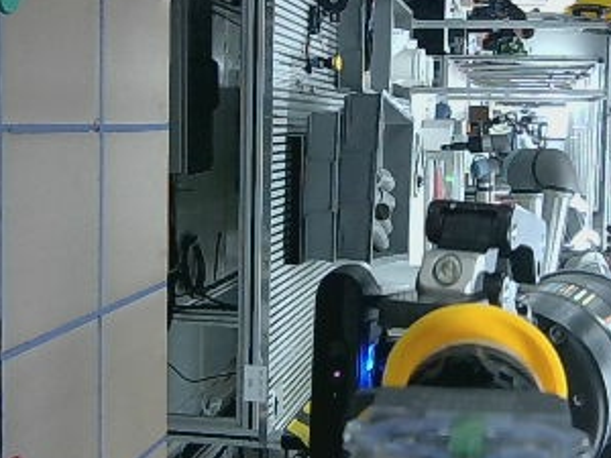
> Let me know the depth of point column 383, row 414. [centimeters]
About 15.1 centimeters from the camera.
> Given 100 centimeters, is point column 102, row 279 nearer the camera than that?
No.
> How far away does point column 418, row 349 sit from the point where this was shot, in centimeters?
Point column 418, row 349 sits about 20.7 centimeters away.
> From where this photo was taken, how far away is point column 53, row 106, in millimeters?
1119 millimeters.
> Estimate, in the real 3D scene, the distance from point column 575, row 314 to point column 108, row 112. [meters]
approx 0.997 meters
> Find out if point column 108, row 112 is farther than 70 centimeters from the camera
Yes.
